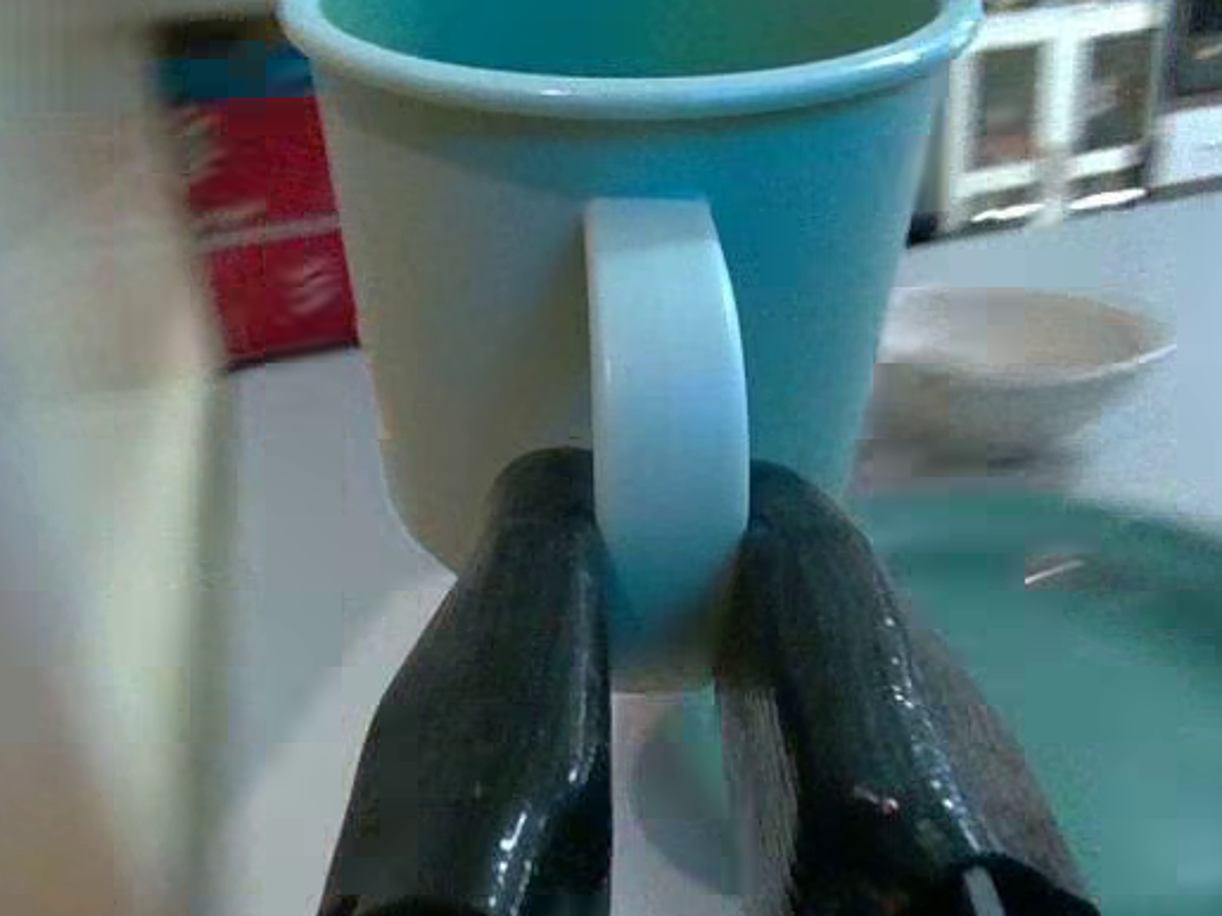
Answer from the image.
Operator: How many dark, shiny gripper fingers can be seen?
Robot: Two
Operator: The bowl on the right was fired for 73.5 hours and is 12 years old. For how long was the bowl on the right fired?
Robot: The bowl was fired for 73.5 hours.
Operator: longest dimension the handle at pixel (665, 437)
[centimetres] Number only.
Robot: 4.4
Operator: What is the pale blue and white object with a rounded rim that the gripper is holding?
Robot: A mug
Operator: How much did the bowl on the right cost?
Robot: Can't tell from the photo
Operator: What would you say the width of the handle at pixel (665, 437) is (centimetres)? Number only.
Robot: 1.3
